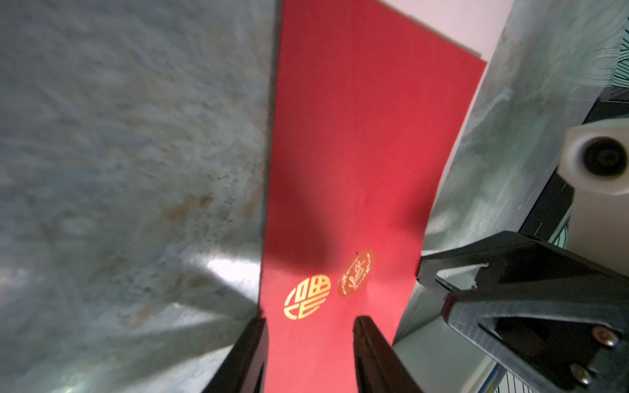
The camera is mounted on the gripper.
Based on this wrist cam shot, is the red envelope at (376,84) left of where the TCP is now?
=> no
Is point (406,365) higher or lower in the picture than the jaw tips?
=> lower
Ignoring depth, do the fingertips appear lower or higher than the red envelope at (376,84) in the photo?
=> lower
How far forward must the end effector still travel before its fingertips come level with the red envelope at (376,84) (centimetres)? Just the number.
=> 3
